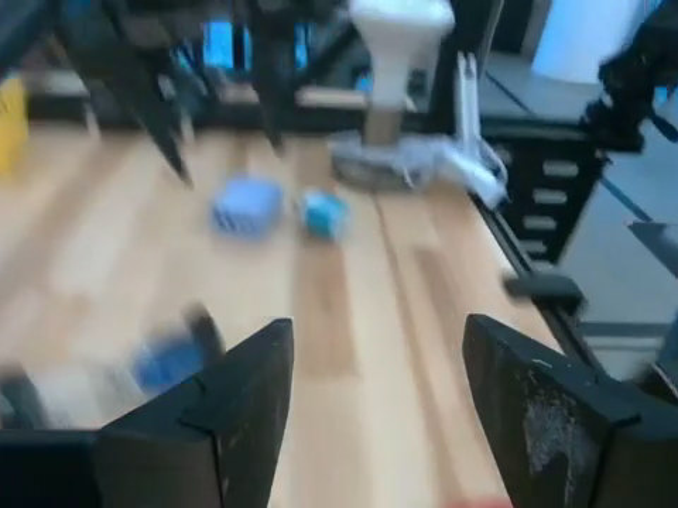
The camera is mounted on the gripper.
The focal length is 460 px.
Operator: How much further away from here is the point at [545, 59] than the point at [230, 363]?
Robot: 3468 millimeters more distance.
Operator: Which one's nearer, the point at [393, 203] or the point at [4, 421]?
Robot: The point at [4, 421], I think.
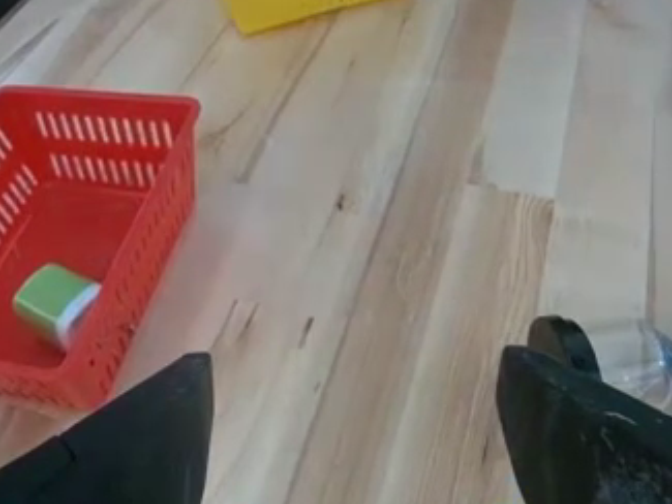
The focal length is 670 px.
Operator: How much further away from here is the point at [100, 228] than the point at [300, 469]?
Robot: 86 millimeters more distance.
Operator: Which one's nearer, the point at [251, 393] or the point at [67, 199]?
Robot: The point at [251, 393], I think.
